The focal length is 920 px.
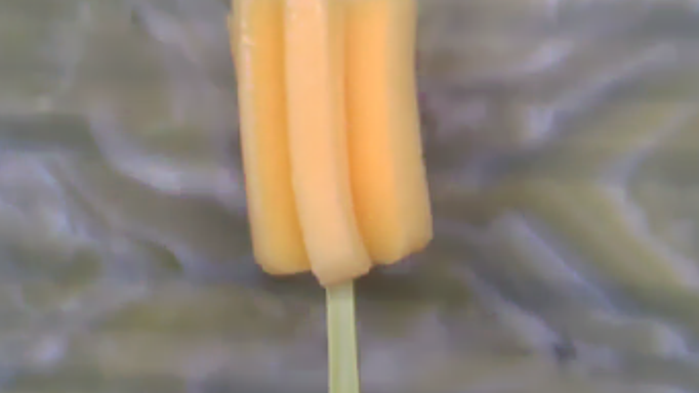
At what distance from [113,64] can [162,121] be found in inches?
0.83

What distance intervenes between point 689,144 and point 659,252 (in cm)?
3.3

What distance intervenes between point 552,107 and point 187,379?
143 millimetres

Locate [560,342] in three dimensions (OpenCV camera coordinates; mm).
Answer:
(64, 45, 279)

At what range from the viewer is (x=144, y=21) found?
0.877 feet

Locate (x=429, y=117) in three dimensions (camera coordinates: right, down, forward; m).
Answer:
(0.023, -0.022, 0.265)

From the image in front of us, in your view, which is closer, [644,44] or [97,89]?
[644,44]

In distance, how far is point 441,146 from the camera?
267 mm

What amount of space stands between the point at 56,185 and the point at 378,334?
4.27 inches

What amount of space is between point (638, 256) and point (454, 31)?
0.09 m

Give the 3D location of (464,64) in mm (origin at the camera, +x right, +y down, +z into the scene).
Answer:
(32, -37, 260)

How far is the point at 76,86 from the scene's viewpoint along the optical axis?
275 mm

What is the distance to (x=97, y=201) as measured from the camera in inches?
11.18

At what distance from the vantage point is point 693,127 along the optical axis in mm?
257

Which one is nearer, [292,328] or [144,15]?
[144,15]

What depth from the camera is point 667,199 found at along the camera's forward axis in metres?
0.26

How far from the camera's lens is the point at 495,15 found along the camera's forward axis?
255mm

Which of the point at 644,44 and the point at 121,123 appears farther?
the point at 121,123

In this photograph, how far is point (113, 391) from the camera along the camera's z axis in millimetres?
302

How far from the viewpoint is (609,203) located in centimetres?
26.6

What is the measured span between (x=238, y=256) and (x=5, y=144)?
7.7 cm
